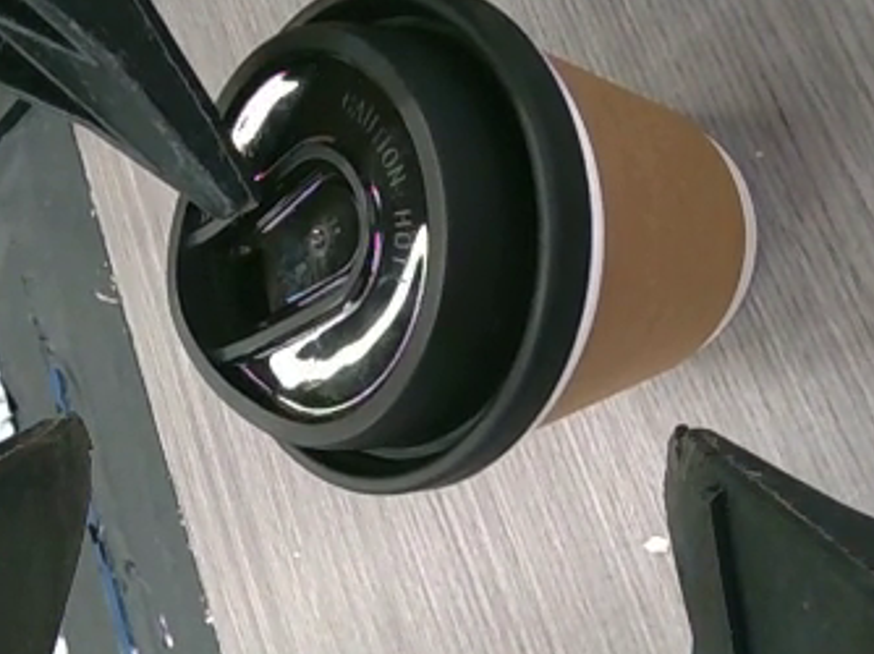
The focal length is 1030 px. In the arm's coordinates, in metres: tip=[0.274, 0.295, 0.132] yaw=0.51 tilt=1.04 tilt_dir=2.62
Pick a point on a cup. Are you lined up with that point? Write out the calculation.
Cup: pixel (485, 241)
Going straight down, the gripper lands at: (438, 437)
Offset right in the image ≈ 0.011 m
Offset up in the image ≈ 0.030 m
Image right, in the arm's axes = (cos(yaw), sin(yaw)) = (cos(0.51), sin(0.51)) = (0.873, 0.488)
Image up, in the arm's axes = (-sin(yaw), cos(yaw)) = (-0.488, 0.873)
Move = offset right × image right + offset up × image up = 0.011 × (0.873, 0.488) + 0.030 × (-0.488, 0.873) = (-0.005, 0.032) m
Goal = tip + move = (0.274, 0.295) + (-0.005, 0.032) = (0.269, 0.327) m
Distance to move = √((-0.005)² + 0.032²) = 0.032 m
Lined up (within 0.02 m)? 0.032 ≥ 0.02, so no
